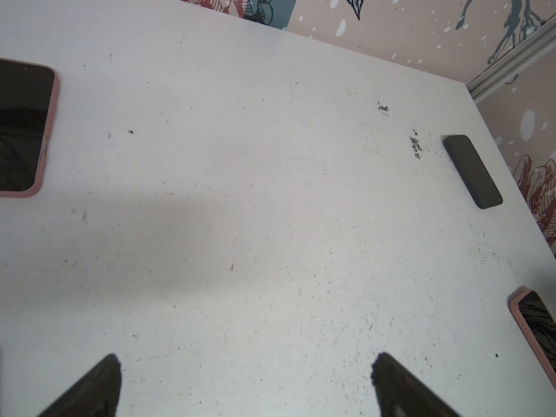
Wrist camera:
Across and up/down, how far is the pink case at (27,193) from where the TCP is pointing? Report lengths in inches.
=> Aligning the claw with the pink case at (27,193) in the gripper's frame takes 8.1 inches to the left and 0.0 inches up.
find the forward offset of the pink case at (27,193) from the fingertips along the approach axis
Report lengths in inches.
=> Measured along the approach axis, the fingertips are short of the pink case at (27,193) by 6.6 inches.
